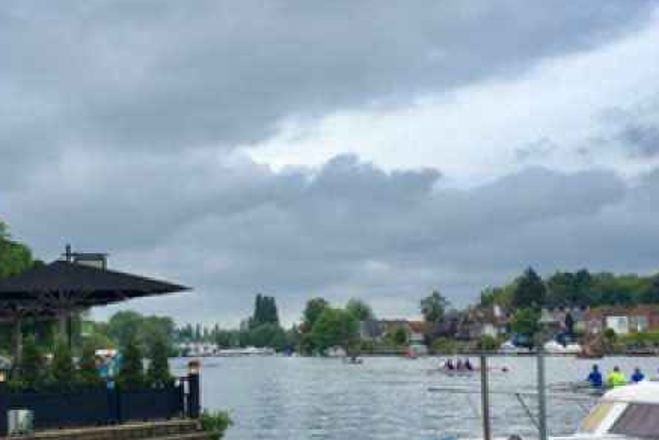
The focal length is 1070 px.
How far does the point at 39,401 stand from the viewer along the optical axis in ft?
67.1

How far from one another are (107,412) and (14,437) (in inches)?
109

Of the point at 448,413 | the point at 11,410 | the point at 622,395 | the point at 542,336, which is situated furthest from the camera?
the point at 448,413

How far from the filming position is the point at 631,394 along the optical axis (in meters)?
15.0

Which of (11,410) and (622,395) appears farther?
(11,410)

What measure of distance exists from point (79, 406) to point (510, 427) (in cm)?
1988

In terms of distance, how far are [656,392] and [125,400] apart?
11.7 metres

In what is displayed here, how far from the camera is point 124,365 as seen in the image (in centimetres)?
2284

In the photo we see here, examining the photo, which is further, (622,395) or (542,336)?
(622,395)

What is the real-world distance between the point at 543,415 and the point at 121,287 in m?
14.3

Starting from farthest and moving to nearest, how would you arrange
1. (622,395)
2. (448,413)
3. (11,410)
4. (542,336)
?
(448,413), (11,410), (622,395), (542,336)

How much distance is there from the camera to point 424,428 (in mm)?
38796

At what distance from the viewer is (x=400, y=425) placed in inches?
1600

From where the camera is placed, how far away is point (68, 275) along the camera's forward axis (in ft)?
75.3

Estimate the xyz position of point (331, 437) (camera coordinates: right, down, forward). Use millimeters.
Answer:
(45, 7425, 36218)

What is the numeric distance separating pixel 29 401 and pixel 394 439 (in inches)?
674

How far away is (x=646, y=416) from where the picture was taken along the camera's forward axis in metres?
14.2

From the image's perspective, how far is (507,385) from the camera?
73350 millimetres

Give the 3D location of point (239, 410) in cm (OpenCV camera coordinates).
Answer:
(-448, 944, 5242)

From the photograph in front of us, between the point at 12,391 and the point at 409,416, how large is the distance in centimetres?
2694

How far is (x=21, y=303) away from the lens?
25.1m

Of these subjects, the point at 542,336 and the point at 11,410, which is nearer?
the point at 542,336

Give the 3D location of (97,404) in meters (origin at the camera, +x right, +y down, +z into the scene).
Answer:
(-4.75, 3.78, 21.54)
